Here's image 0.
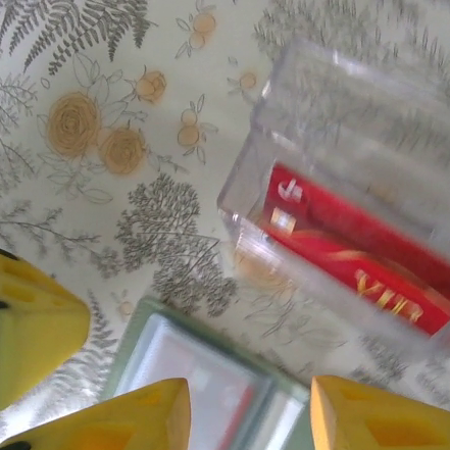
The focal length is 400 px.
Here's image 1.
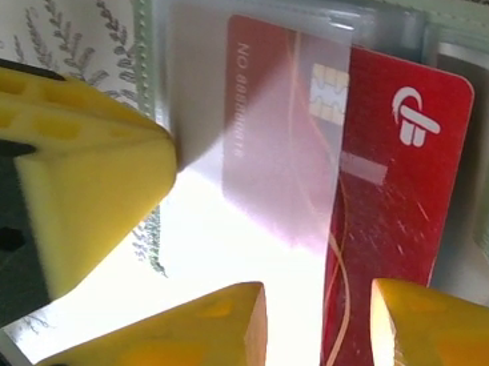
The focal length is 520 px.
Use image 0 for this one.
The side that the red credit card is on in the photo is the right.
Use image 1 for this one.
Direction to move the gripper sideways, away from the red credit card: left.
